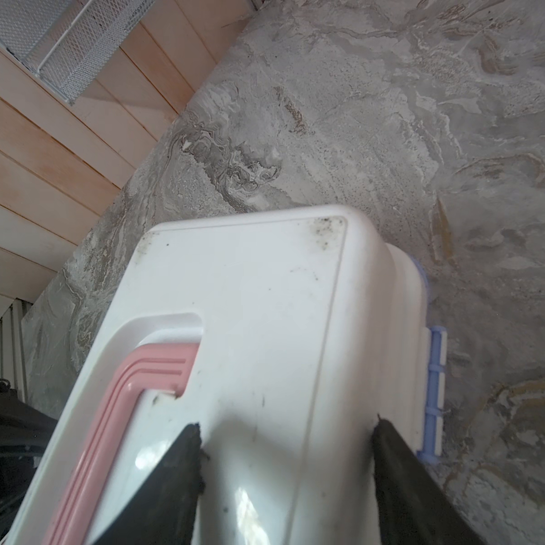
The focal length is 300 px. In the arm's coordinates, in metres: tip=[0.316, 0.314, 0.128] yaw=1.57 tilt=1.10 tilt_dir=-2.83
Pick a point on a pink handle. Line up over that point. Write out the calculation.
Pink handle: pixel (157, 366)
Where the gripper would land: (276, 441)
Offset right in the picture ≈ -0.054 m
Offset up in the picture ≈ 0.028 m
Picture right, in the arm's axes = (cos(yaw), sin(yaw)) = (cos(1.57), sin(1.57)) = (0.001, 1.000)
Picture up, in the arm's axes = (-sin(yaw), cos(yaw)) = (-1.000, 0.001)
Move = offset right * picture right + offset up * picture up = -0.054 * (0.001, 1.000) + 0.028 * (-1.000, 0.001) = (-0.028, -0.054) m
Target = tip + move = (0.316, 0.314) + (-0.028, -0.054) = (0.288, 0.260) m
Length of the move = sqrt((-0.028)^2 + (-0.054)^2) = 0.061 m
Already lined up (within 0.02 m)? 0.061 >= 0.02, so no
